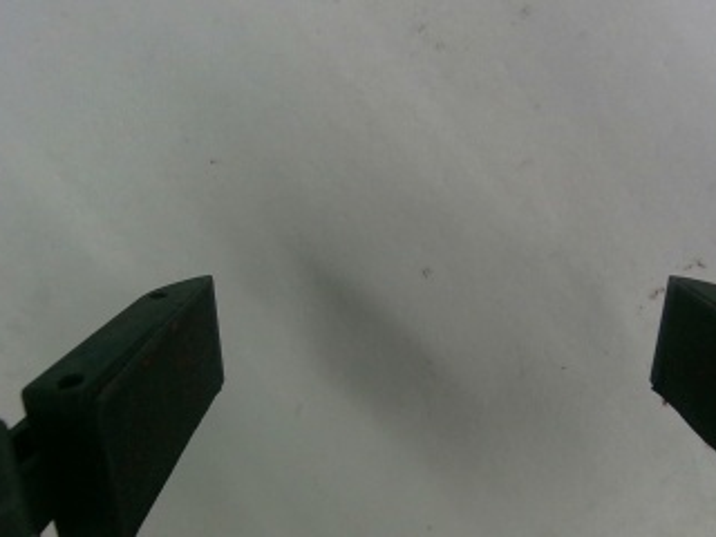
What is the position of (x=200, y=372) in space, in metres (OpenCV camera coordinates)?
(-0.026, 0.018, 0.084)

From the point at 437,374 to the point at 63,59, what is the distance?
12.1 cm

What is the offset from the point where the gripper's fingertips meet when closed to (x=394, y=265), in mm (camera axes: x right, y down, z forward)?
(-7, -7, 11)

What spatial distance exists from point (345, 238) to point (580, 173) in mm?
60

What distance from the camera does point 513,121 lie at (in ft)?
0.376

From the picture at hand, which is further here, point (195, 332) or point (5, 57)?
point (5, 57)

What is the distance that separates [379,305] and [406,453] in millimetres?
41

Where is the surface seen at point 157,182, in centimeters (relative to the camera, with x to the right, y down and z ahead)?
(-5.0, -2.2, 12.5)

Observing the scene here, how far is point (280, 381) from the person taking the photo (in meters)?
0.130

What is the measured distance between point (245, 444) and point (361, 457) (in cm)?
3.2

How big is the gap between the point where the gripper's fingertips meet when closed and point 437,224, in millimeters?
19

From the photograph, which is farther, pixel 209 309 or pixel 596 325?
pixel 596 325

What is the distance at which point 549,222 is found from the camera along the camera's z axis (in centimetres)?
11.7

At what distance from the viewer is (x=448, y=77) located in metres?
0.115

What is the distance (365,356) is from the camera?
0.127 metres

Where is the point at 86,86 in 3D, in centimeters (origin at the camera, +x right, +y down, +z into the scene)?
(-6.6, -4.5, 12.3)

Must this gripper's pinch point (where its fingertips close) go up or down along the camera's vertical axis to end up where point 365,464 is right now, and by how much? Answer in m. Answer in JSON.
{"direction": "down", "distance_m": 0.046}

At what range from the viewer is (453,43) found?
11.4 cm

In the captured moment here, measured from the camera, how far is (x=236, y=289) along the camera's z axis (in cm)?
12.7

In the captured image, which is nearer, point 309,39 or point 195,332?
point 195,332

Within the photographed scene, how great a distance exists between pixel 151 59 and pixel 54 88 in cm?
2.5

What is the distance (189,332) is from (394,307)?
5.7 centimetres

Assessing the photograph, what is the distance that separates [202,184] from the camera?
0.124 metres

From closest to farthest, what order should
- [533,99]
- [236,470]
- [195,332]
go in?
[195,332] < [533,99] < [236,470]

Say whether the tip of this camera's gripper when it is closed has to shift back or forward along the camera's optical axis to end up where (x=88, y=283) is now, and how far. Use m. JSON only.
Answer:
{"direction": "forward", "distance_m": 0.020}

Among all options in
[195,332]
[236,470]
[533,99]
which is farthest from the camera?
[236,470]

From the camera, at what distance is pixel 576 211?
11.6 centimetres
